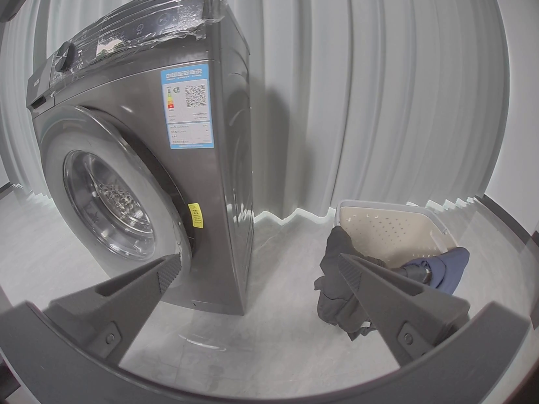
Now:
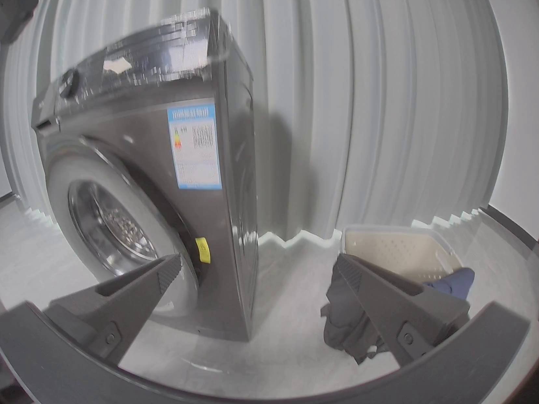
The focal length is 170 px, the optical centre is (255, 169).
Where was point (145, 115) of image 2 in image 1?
[139, 78]
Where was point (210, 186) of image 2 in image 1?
[202, 145]
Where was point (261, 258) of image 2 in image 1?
[257, 234]
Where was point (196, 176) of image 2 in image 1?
[188, 136]
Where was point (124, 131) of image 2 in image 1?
[118, 97]
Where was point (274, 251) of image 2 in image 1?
[270, 228]
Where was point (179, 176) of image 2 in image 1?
[171, 136]
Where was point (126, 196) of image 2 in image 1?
[119, 161]
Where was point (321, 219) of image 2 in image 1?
[317, 197]
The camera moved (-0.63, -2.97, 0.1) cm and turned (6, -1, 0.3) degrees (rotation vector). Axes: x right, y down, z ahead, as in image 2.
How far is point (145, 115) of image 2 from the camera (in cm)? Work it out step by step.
In image 1: (139, 78)
Lens distortion: too large to triangulate
Estimated depth ~ 20.4 cm
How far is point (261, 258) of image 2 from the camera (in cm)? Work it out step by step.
In image 1: (257, 234)
Lens distortion: too large to triangulate
Estimated depth ~ 82.5 cm
